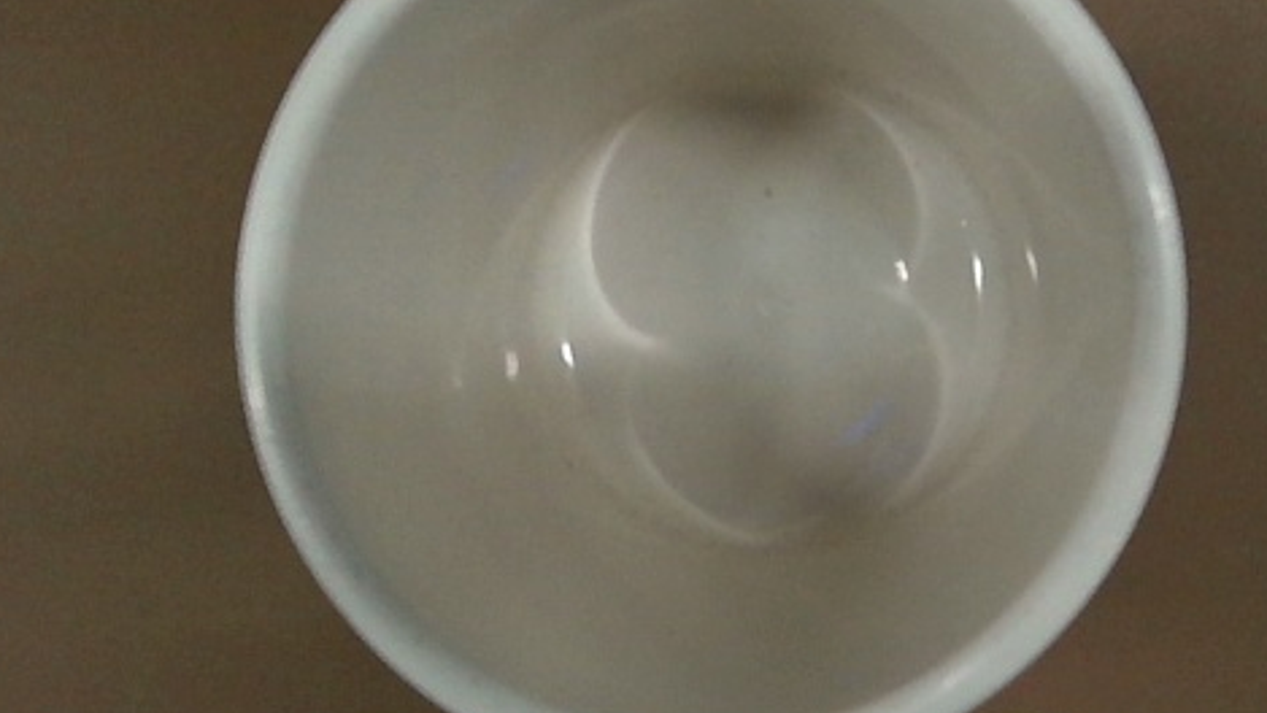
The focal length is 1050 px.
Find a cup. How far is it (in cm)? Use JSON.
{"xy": [711, 244], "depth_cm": 18.5}
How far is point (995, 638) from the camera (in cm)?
10.3
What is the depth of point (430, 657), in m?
0.104
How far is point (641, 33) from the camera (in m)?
0.149
